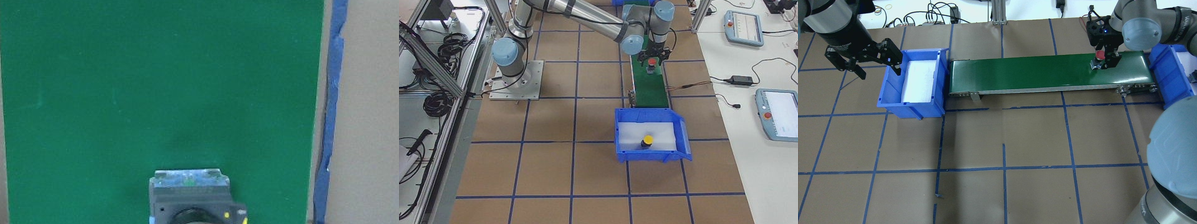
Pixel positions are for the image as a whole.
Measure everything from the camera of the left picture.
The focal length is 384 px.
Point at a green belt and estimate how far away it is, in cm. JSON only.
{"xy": [159, 59], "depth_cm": 18.2}
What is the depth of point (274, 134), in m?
0.187
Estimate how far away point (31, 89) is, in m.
0.180
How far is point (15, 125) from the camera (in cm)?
18.2
